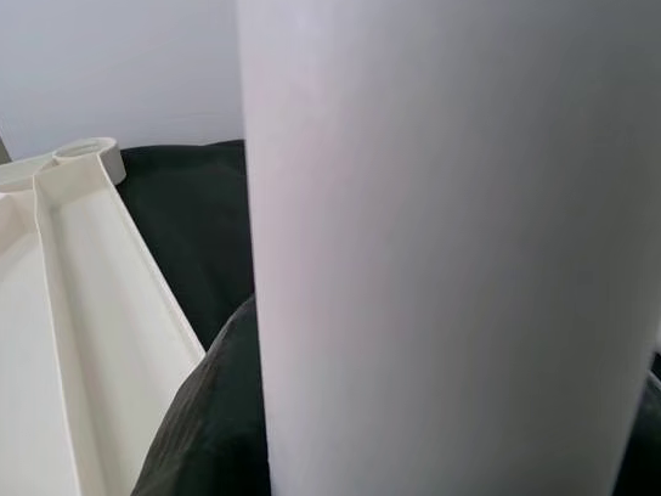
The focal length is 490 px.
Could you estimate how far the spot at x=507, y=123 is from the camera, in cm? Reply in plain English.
Roughly 4.3 centimeters from the viewpoint.

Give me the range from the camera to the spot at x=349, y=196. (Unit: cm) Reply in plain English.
Roughly 4.8 centimeters.

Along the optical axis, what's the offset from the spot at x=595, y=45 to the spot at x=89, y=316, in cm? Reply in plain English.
Just about 26.1 centimeters.

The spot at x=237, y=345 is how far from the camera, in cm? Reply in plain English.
About 6.7 centimeters.

